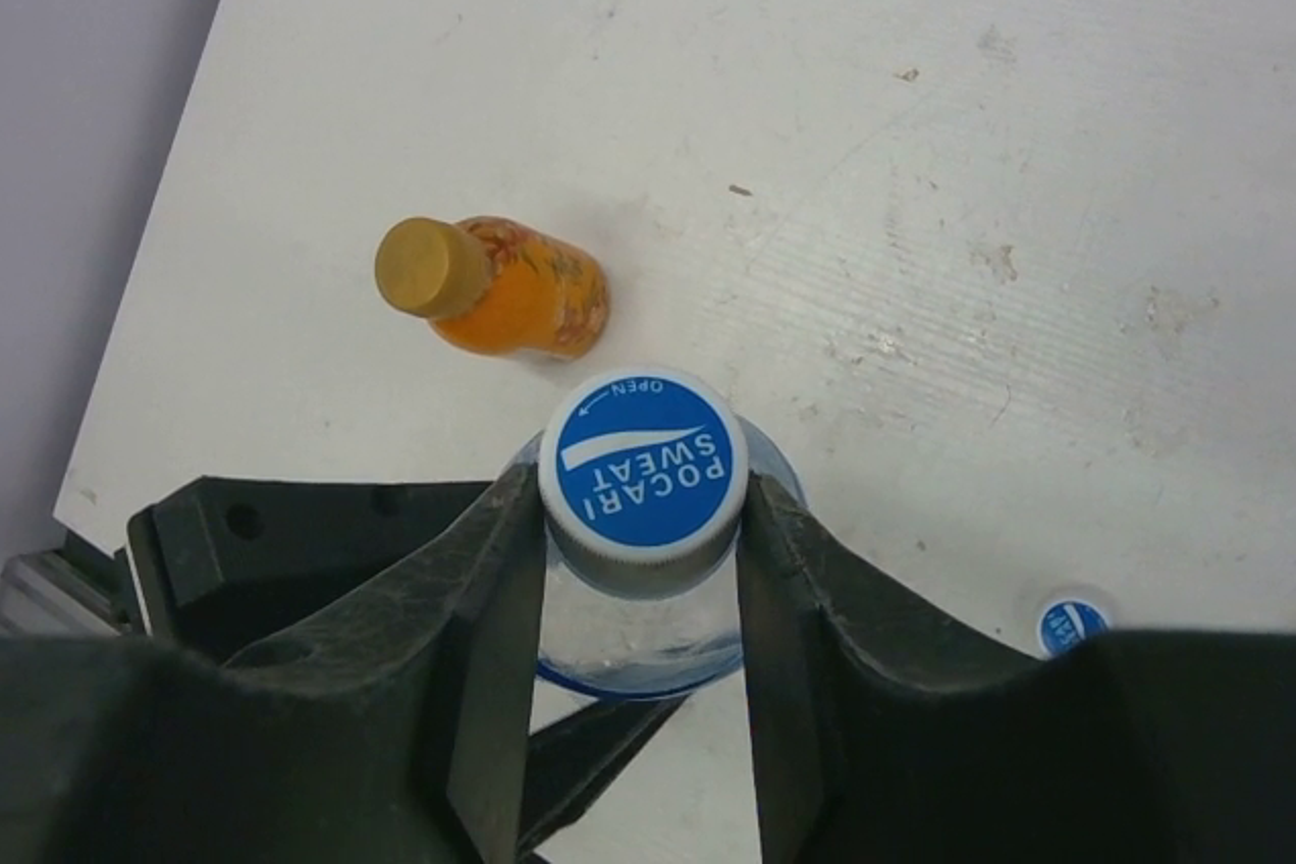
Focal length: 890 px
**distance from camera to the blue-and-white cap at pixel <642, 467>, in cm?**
12.3 centimeters from the camera.

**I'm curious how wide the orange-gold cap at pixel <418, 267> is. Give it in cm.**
Something like 4.7 centimeters.

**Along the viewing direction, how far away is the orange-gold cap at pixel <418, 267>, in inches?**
Looks like 14.0 inches.

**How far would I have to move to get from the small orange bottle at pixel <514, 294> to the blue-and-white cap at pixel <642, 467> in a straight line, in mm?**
About 269 millimeters, straight-line.

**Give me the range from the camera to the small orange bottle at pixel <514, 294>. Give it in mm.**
It's 381 millimeters away.

